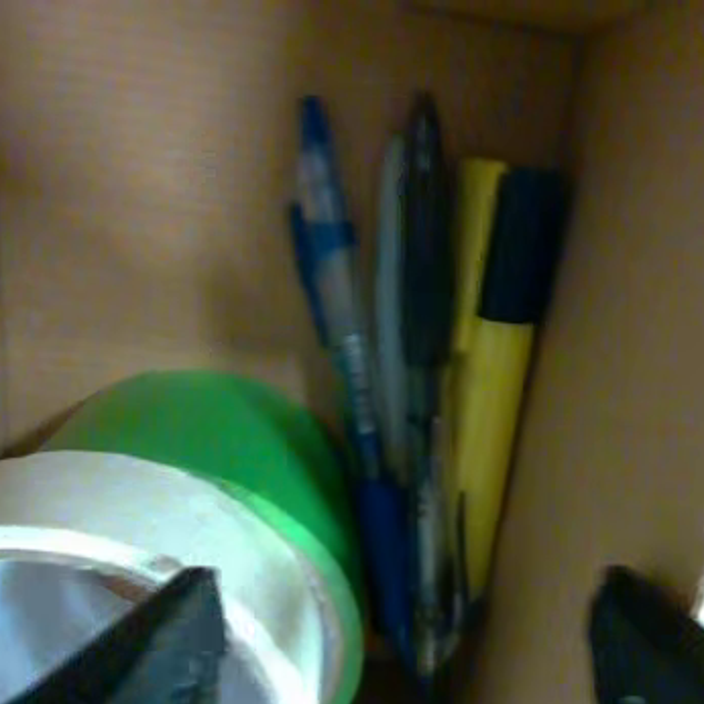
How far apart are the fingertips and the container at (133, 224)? 11.5 centimetres
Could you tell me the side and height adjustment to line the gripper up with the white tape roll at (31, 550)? Left: 5.7 centimetres and up: 0.4 centimetres
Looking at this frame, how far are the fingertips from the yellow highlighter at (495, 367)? 6.5 centimetres
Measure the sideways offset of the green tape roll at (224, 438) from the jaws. Left: 4.0 centimetres
